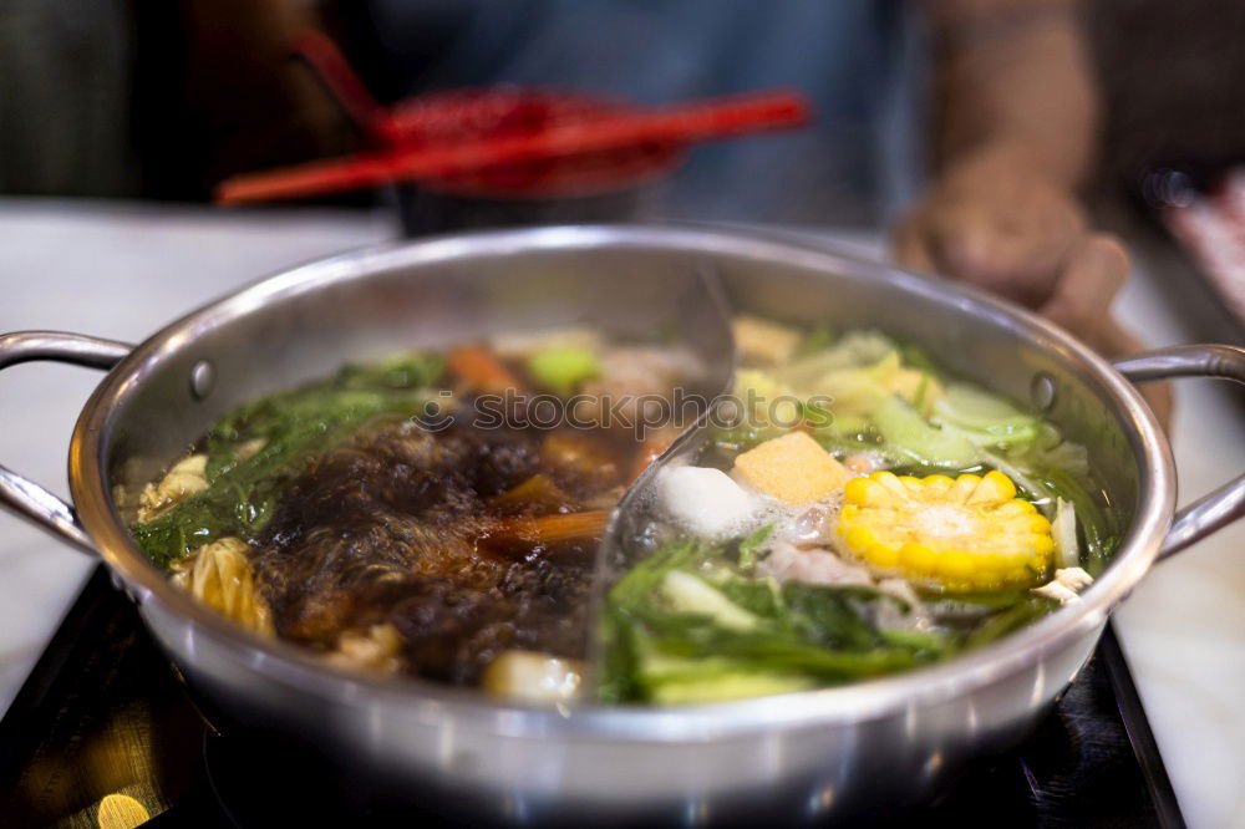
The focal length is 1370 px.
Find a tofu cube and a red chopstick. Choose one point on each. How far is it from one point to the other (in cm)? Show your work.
Tofu cube: at (791, 469), depth ≈ 40.6 cm
Red chopstick: at (524, 146), depth ≈ 57.2 cm
Gap across the image ≈ 15.7 cm
Depth gap = 57.2 - 40.6 = 16.6 cm
Straight-line distance = √(gap across the image² + depth gap²) = √(15.7² + 16.6²) = 22.8 cm
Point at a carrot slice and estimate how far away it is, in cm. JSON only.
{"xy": [545, 533], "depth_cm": 38.5}
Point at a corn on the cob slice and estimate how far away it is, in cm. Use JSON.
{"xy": [948, 529], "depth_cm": 37.2}
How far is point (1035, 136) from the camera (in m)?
0.664
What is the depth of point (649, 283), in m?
0.508
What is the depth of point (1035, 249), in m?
0.537
